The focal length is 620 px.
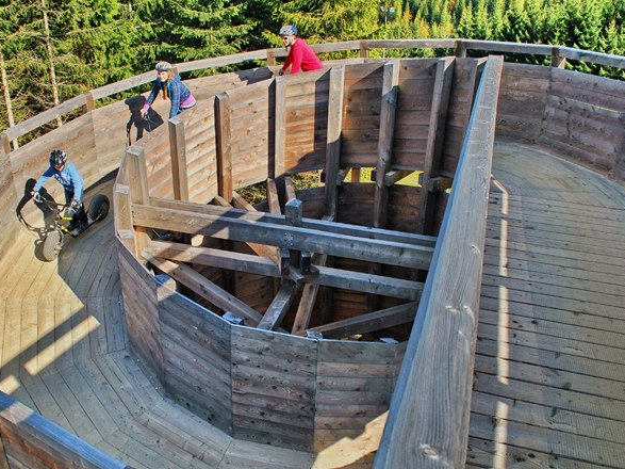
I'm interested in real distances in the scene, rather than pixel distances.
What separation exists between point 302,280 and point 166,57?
70.9ft

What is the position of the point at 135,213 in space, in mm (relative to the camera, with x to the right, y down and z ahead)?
(-1944, -229, 6693)

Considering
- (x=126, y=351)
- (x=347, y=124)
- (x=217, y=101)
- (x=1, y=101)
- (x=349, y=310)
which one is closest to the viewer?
(x=126, y=351)

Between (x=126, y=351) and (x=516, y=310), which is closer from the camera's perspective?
(x=516, y=310)

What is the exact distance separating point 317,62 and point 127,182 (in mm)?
4826

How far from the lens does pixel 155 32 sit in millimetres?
25643

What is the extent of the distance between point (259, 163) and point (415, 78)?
280cm

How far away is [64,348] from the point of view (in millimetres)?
6733

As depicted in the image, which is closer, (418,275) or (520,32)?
(418,275)

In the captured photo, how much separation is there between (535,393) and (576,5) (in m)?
21.4

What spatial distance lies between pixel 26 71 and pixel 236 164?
56.0ft

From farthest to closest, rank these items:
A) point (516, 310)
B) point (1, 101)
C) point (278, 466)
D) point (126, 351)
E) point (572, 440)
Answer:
point (1, 101)
point (126, 351)
point (278, 466)
point (516, 310)
point (572, 440)

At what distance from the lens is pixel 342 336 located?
7.21 metres

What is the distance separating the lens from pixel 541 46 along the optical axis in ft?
32.8

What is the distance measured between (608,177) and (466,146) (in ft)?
12.9

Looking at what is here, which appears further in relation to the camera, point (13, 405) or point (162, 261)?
point (162, 261)

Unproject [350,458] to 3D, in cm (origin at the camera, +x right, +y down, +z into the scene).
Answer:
(36, 214, 593)

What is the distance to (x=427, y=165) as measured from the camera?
1001cm

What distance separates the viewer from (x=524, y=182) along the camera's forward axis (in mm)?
6822

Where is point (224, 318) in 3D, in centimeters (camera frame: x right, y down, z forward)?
(-81, 76, 562)

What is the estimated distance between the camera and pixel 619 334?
3.92 meters

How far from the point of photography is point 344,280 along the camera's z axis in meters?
6.67

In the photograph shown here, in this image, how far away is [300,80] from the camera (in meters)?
9.66
